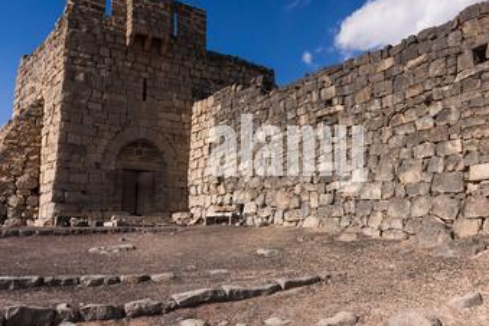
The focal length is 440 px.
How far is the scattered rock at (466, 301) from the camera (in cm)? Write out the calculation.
Edge pixels: (450, 305), (482, 296)
True size ≈ 28.6 cm
Size in pixels = √((482 - 450)² + (305 - 296)²) = 33 px
Distance from the camera = focal length · true size / size in pixels = 440 · 28.6 / 33 = 381.3 cm
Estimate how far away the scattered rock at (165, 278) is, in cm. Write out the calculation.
Edge pixels: (150, 278), (176, 275)
True size ≈ 29.8 cm
Size in pixels = √((176 - 150)² + (278 - 275)²) = 26 px
Distance from the camera = focal length · true size / size in pixels = 440 · 29.8 / 26 = 504.3 cm
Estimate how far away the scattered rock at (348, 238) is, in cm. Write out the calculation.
Edge pixels: (337, 236), (358, 238)
True size ≈ 34.1 cm
Size in pixels = √((358 - 337)² + (238 - 236)²) = 21 px
Distance from the camera = focal length · true size / size in pixels = 440 · 34.1 / 21 = 714.5 cm
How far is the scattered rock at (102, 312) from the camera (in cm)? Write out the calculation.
Edge pixels: (79, 313), (125, 313)
True size ≈ 39.1 cm
Size in pixels = 125 - 79 = 46 px
Distance from the camera = focal length · true size / size in pixels = 440 · 39.1 / 46 = 374.0 cm
